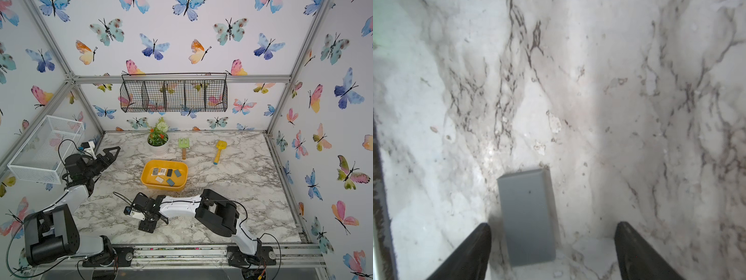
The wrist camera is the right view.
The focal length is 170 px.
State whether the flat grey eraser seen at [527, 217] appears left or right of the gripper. left
